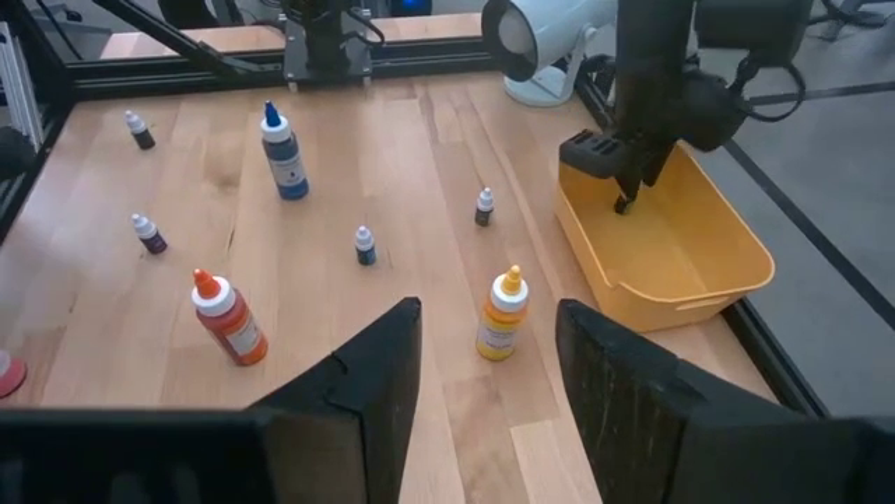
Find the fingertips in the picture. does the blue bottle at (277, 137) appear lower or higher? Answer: The blue bottle at (277, 137) is higher in the picture.
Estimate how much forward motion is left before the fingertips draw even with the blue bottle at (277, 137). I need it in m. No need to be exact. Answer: Looking down the gripper's axis, the fingertips are behind the blue bottle at (277, 137) by 0.37 meters.
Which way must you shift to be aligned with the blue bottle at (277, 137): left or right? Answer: To grasp the blue bottle at (277, 137), the jaws have to slide left.
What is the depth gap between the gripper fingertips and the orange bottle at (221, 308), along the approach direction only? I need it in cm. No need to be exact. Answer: The forward offset of the orange bottle at (221, 308) from the gripper's fingertips along the tool axis is 20 centimeters.
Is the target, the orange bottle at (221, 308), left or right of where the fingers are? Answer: The side of the gripper that the orange bottle at (221, 308) is on is the left.
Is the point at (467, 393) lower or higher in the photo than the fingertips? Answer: In the photo, the point at (467, 393) appears lower than the fingertips.
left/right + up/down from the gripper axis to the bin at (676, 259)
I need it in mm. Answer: Aligning the claw with the bin at (676, 259) in the gripper frame takes 233 millimeters to the right and 125 millimeters down.
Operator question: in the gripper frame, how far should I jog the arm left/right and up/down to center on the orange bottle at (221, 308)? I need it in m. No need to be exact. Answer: The in-plane displacement from the gripper axis to the orange bottle at (221, 308) amounts to 0.18 meters to the left and 0.10 meters down.
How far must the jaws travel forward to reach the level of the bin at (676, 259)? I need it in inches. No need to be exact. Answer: In the gripper's forward direction, the gap from the tips to the bin at (676, 259) measures 14 inches.
